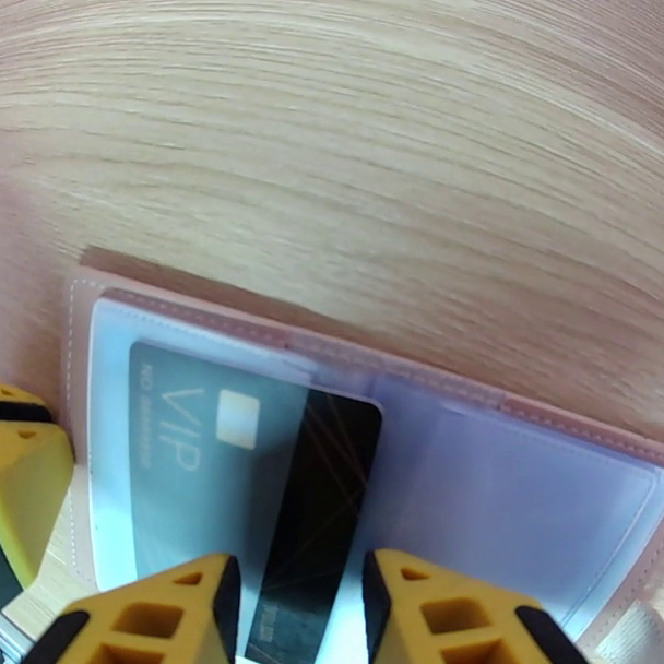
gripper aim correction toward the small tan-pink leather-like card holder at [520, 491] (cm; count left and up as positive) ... -4.4, 2.0
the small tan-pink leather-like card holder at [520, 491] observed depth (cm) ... 8.3
